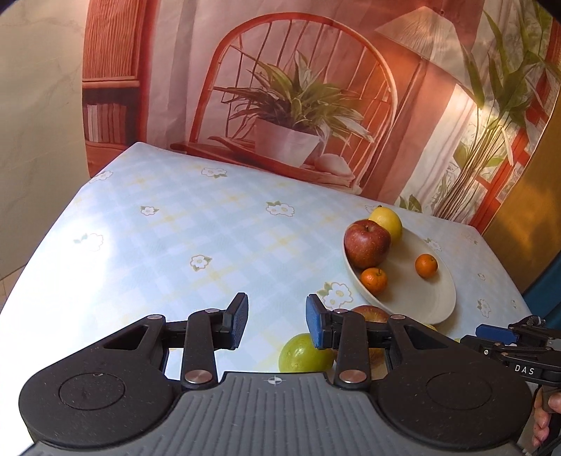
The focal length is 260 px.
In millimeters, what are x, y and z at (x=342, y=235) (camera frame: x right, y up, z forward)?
(103, 4, 392)

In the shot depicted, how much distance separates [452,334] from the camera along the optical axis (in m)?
0.289

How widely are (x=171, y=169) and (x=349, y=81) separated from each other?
377 millimetres

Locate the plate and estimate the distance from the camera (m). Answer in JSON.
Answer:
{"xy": [414, 298], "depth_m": 0.321}

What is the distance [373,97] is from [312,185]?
232 millimetres

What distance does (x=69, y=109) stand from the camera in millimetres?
541

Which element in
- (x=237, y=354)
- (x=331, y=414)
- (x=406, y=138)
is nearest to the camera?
(x=331, y=414)

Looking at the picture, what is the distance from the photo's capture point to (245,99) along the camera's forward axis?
48.2 cm

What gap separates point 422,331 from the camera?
80 mm

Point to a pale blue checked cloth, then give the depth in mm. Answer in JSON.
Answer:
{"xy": [182, 239], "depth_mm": 305}

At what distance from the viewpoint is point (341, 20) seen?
0.355 metres

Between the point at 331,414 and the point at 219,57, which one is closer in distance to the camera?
the point at 331,414

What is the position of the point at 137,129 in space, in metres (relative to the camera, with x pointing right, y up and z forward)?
(-0.315, 0.250, 0.511)

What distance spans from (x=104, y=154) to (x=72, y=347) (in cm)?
55.1

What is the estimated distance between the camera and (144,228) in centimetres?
30.1

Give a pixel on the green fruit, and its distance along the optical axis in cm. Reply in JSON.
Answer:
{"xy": [305, 354], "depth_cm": 19.1}

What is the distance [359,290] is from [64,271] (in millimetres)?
340

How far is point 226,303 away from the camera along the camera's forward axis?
25.7 cm

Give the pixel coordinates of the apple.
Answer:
(368, 312)

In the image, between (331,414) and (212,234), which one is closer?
(331,414)

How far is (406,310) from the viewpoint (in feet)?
0.985
